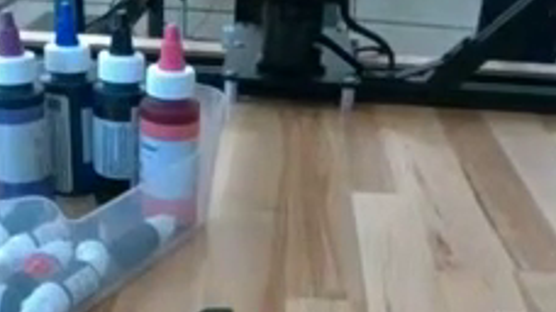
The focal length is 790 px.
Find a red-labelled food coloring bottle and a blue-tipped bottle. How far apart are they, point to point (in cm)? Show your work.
Red-labelled food coloring bottle: pixel (169, 108), depth ≈ 45.9 cm
Blue-tipped bottle: pixel (67, 62), depth ≈ 48.3 cm
Offset across the image ≈ 7.4 cm
Depth offset = 48.3 − 45.9 = 2.4 cm
Distance = √(offset across the image² + depth offset²) = √(7.4² + 2.4²) = 7.8 cm
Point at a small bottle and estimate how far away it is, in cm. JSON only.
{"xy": [13, 98], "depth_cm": 48.1}
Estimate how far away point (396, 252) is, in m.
0.51
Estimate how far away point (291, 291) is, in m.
0.46
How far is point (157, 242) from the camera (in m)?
0.48
